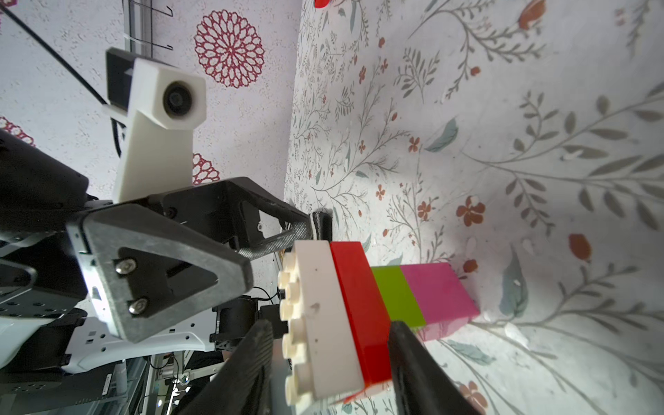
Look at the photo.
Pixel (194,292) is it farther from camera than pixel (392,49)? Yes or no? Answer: No.
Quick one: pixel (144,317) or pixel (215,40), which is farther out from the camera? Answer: Pixel (215,40).
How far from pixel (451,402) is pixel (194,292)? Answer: Roughly 4.4 inches.
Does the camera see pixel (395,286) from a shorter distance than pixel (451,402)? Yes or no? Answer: No.
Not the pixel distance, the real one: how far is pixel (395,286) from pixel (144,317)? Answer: Roughly 5.1 inches.
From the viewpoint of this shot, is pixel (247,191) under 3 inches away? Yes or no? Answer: No.
